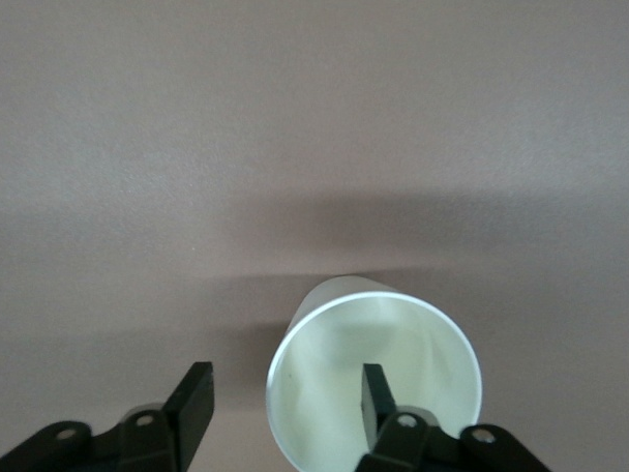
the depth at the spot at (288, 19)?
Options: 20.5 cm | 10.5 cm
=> 20.5 cm
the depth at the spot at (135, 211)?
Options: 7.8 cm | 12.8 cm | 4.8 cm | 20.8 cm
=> 20.8 cm
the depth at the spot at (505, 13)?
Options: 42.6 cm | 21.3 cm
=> 21.3 cm
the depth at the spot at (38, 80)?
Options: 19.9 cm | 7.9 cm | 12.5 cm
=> 19.9 cm
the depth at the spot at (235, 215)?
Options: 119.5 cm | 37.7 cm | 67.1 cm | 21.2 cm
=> 21.2 cm
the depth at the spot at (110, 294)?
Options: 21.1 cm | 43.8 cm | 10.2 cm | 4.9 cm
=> 21.1 cm
